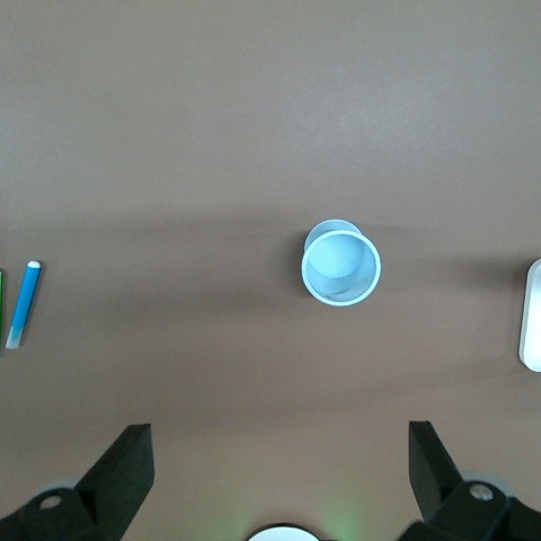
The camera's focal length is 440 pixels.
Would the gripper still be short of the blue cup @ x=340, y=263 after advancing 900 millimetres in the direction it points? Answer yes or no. No
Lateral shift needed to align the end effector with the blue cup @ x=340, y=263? Something like 56 millimetres right.
